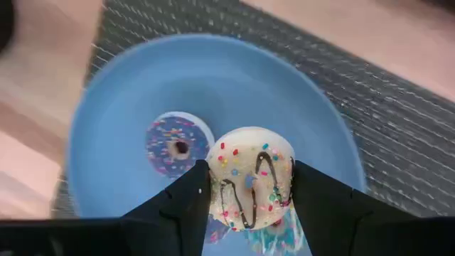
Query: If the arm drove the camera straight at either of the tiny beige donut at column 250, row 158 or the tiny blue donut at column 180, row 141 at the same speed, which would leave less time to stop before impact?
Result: the tiny beige donut
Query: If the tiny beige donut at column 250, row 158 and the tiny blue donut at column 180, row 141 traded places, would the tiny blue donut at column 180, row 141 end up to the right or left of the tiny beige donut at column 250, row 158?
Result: right
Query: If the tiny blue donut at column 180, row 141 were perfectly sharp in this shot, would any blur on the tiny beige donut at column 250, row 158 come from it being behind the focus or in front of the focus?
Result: in front of the focus
